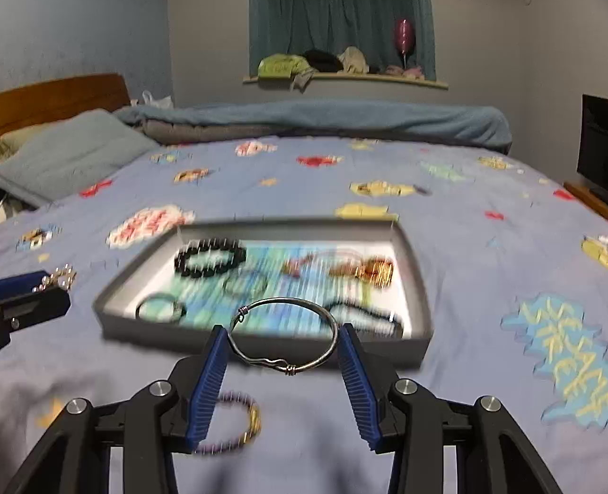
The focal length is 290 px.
**What distance separates point (48, 326) from the camera in mm?**
232mm

**Camera distance of point (445, 75) in mm?**
1806mm

**Taking depth into account, what's the distance between point (445, 75) and point (73, 260) in mm?**
2494mm

**Can you tell me whether point (486, 58) or point (271, 381) is closer to the camera?**
Point (271, 381)

